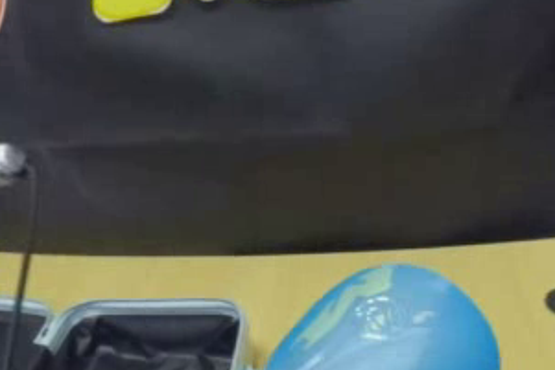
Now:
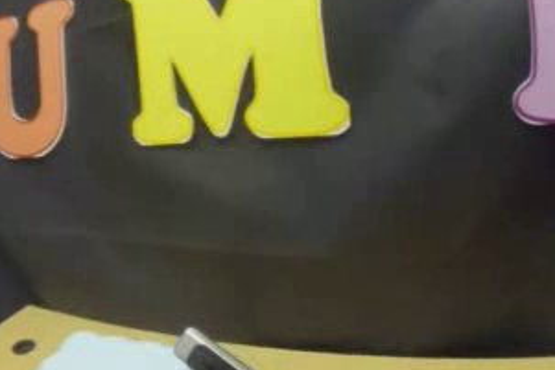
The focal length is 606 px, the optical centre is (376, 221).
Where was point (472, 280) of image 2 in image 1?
[499, 153]
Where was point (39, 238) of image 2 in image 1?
out of view
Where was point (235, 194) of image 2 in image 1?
[225, 70]
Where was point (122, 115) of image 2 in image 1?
out of view
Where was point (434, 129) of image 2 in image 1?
out of view
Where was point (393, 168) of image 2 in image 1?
[421, 26]
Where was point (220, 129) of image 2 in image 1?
out of view
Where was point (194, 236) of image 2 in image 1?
[174, 122]
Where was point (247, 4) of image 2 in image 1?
out of view
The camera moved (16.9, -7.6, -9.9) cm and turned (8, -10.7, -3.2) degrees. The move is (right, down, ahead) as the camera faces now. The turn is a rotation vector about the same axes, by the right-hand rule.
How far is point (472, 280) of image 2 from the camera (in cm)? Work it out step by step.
In image 1: (499, 153)
Lens distortion: too large to triangulate
Estimated depth ≈ 83.5 cm
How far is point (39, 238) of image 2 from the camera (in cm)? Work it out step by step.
In image 1: out of view, so can't triangulate
Estimated depth ≈ 104.0 cm
